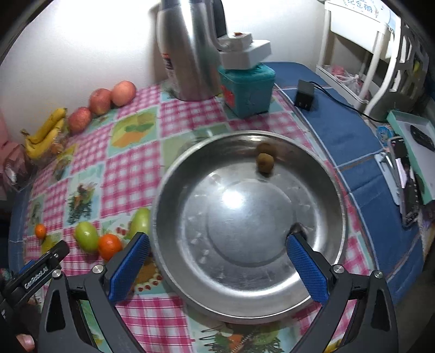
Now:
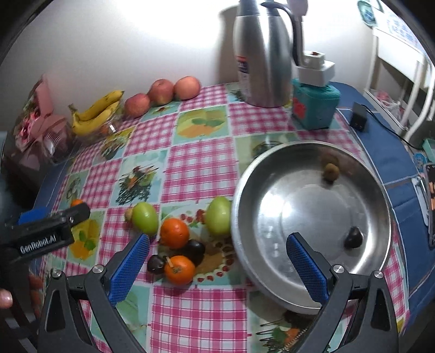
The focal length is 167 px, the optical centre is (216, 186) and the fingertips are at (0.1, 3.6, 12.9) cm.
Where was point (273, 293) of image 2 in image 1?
[200, 305]
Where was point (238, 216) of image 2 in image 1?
[156, 227]
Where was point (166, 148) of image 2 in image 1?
[102, 162]
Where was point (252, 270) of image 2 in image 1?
[176, 284]
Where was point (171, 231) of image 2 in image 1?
[105, 246]
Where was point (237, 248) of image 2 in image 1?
[157, 260]
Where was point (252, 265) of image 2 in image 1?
[173, 277]
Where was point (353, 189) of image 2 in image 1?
[294, 179]
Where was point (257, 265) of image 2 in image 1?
[181, 275]
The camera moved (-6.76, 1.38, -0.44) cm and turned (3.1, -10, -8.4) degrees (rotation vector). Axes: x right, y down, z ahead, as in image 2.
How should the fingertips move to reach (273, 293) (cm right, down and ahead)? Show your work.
Match in image 1: (200, 305)
Lens distortion: too large to triangulate
Depth ~ 13.3 cm
Right of the camera ~ 5.5 cm
Down from the camera ~ 10.5 cm
From the fingertips = (right, down, depth) - fingertips = (5.5, 10.5, 13.3) - (0.1, 3.6, 12.9) = (5.4, 6.9, 0.4) cm
Would the fingertips close on that exact spot? no
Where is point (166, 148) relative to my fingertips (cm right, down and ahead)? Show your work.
Match in image 1: (102, 162)
Lens distortion: too large to triangulate
Depth ~ 31.7 cm
Right of the camera ~ -10.1 cm
Down from the camera ~ -7.6 cm
From the fingertips = (right, down, depth) - fingertips = (-10.1, -7.6, 31.7) - (0.1, 3.6, 12.9) = (-10.2, -11.2, 18.8) cm
Would the fingertips close on that exact spot? no
